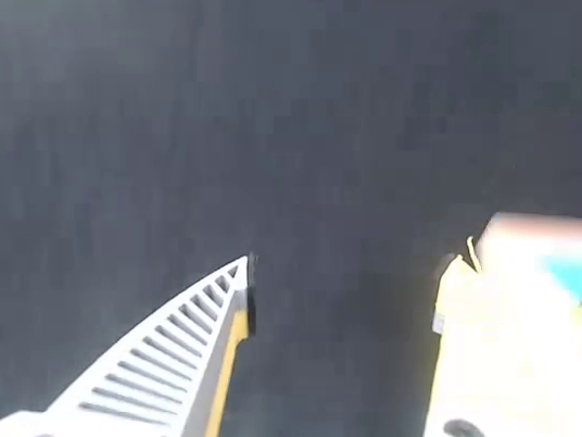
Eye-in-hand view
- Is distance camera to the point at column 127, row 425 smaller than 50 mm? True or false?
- false
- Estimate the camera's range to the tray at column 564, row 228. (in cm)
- Approximately 24.7 cm.
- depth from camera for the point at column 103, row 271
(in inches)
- Its depth is about 9.2 in.
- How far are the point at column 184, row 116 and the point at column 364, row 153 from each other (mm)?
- approx 99 mm
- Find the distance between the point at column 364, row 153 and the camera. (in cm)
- 25.9 cm or so.
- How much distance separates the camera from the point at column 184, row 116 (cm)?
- Somewhere near 26.6 cm.
